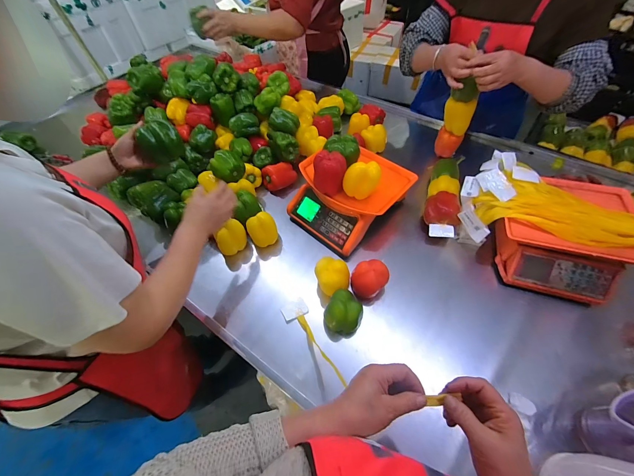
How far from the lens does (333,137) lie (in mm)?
730

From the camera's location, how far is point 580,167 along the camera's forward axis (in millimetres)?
901

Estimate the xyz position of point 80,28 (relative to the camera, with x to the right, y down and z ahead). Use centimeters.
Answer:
(-129.1, -114.3, 148.5)

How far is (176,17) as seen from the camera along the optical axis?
5.977ft

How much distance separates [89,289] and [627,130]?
203.3 centimetres

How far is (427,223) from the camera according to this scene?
0.77 metres

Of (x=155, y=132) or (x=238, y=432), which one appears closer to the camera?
(x=238, y=432)

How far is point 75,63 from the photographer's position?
151.7 centimetres

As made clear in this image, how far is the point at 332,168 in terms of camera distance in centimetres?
66.7

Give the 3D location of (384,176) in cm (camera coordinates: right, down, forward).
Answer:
(19.5, -17.9, 78.6)

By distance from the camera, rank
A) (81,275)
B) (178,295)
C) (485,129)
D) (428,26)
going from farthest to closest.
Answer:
(485,129) > (428,26) > (178,295) > (81,275)

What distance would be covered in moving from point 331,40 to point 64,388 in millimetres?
1639

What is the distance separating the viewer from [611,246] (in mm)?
617

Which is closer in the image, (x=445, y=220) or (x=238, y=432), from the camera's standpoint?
(x=238, y=432)

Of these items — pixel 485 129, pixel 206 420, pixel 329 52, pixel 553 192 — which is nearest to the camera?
pixel 553 192

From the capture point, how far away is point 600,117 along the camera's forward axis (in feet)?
4.28

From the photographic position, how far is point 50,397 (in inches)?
17.60

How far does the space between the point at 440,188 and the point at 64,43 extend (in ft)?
6.67

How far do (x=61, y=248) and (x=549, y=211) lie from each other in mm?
906

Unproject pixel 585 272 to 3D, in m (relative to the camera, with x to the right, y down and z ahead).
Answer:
(0.627, 0.080, 0.634)

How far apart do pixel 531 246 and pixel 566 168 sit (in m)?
0.53

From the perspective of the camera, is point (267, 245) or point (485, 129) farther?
point (485, 129)

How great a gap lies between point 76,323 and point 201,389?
94.1 centimetres
